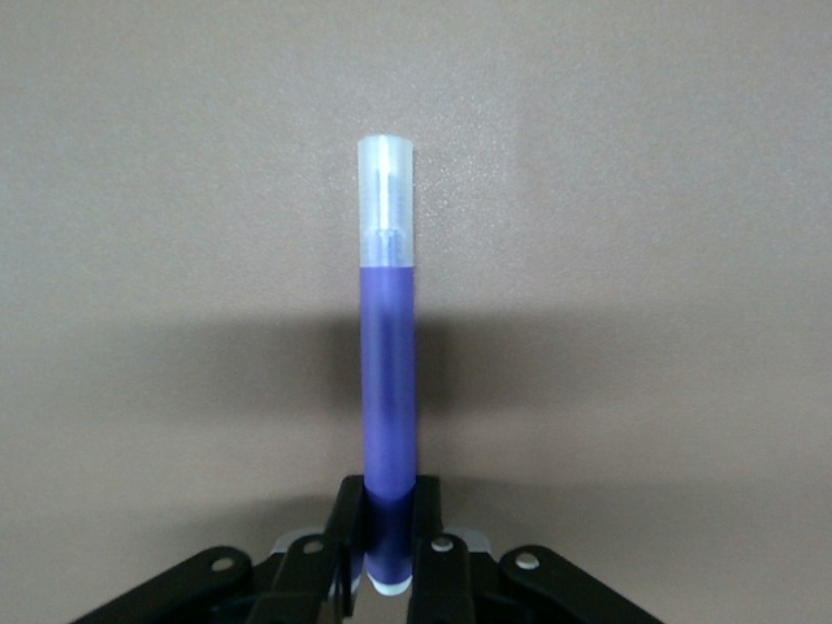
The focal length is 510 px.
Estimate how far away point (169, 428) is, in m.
0.148
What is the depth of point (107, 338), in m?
0.145
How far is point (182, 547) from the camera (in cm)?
15.3
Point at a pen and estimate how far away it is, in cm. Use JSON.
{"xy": [385, 156], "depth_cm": 13.2}
